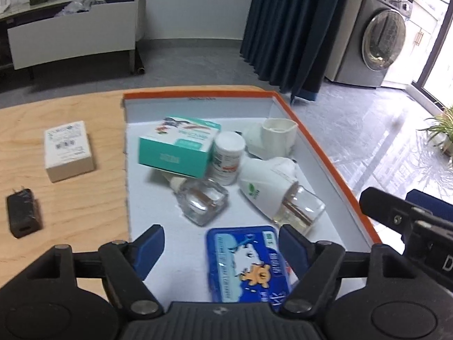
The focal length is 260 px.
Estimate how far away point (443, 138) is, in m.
1.465
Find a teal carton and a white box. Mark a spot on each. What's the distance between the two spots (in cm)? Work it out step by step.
Teal carton: at (177, 145), depth ~ 24.5 cm
White box: at (69, 157), depth ~ 26.0 cm
Gap across the image ~ 13.3 cm
Depth gap = 26.0 - 24.5 = 1.5 cm
Straight-line distance = sqrt(gap across the image**2 + depth gap**2) = sqrt(13.3**2 + 1.5**2) = 13.4 cm
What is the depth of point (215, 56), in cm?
158.5
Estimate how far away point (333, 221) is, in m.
0.282
